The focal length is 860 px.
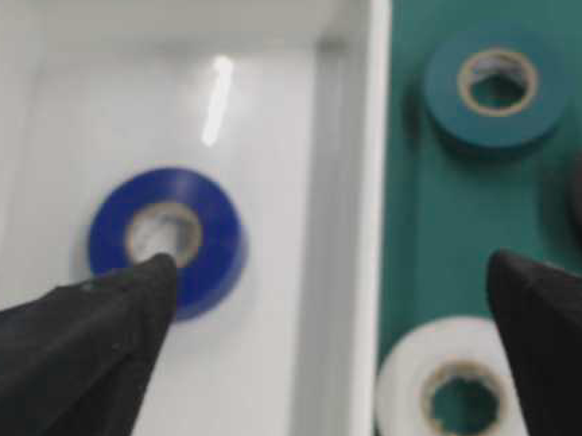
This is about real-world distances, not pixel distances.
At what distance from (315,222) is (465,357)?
4.01 inches

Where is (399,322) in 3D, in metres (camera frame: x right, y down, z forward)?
(0.050, 0.049, 0.397)

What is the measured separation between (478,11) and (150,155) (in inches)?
7.43

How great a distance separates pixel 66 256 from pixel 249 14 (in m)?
0.158

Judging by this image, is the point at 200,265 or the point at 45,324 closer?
the point at 45,324

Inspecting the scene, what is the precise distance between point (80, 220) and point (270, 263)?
4.05 inches

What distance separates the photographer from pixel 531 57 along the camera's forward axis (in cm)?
41.8

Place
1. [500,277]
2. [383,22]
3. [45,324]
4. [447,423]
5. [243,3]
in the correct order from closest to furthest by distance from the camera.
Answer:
[45,324] < [500,277] < [447,423] < [383,22] < [243,3]

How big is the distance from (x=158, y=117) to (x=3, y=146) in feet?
0.274

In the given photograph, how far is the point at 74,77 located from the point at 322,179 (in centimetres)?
15.3

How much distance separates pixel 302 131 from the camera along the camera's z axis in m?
0.443

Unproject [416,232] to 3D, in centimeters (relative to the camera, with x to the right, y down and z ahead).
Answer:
(6.1, 0.7, 41.3)

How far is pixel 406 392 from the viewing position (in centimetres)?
36.7

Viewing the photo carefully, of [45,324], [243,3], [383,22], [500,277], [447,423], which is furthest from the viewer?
[243,3]

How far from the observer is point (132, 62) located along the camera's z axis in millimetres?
474

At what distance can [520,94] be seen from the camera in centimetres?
42.7

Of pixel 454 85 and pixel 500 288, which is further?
pixel 454 85

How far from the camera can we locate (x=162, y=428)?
0.395 m

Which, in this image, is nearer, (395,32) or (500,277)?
(500,277)

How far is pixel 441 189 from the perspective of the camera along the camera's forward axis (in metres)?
0.419

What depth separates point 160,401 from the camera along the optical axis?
1.311 ft

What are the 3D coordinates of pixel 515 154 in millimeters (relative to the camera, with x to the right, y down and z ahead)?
(108, -31, 411)

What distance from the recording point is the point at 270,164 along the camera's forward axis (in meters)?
0.439
